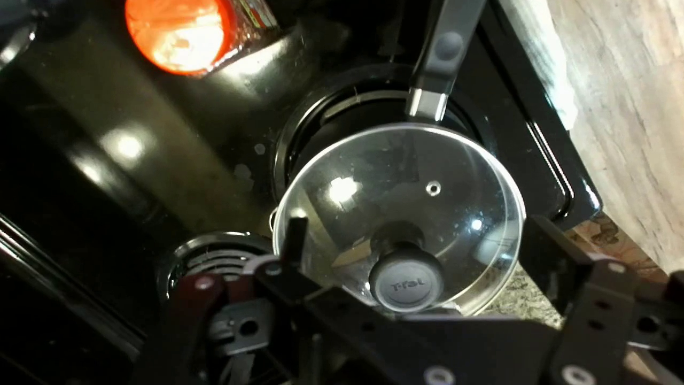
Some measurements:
the spot at (x=405, y=296) camera distance: 28.1 cm
the spot at (x=398, y=17) distance from viewpoint: 35.0 cm
Distance (the spot at (x=409, y=156), the spot at (x=398, y=17)): 13.7 cm
distance camera to the spot at (x=420, y=197): 32.3 cm
nearer to lens (the spot at (x=472, y=71) / the spot at (x=409, y=156)): the spot at (x=409, y=156)
the spot at (x=405, y=296)–the spot at (x=420, y=197) distance: 8.4 cm
the spot at (x=193, y=111) depth from viewpoint: 38.7 cm
